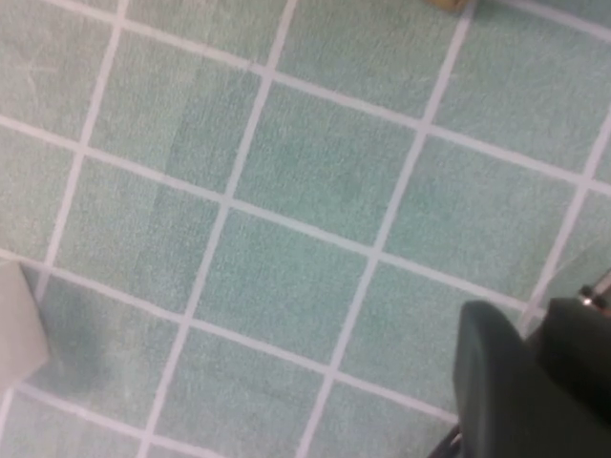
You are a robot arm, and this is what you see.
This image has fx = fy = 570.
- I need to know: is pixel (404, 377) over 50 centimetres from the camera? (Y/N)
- N
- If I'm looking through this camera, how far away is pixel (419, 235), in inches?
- approx. 7.7 inches
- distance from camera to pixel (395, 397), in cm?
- approx. 19.9 centimetres
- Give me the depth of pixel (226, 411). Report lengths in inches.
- approx. 8.1 inches
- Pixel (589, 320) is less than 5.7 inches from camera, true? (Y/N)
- Y
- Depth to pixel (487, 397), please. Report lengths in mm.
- approx. 80 millimetres
